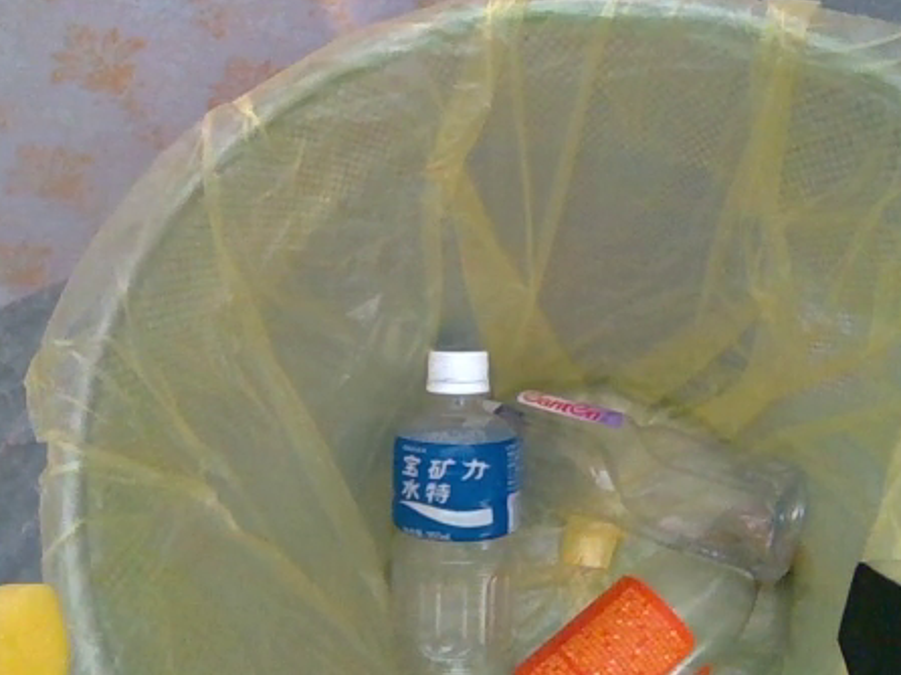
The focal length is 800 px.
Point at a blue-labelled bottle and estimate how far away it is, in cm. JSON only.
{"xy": [457, 453], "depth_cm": 37.1}
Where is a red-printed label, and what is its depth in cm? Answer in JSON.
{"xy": [596, 669], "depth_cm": 35.3}
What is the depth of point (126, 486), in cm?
21.4
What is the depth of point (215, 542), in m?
0.244
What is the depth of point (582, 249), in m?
0.350
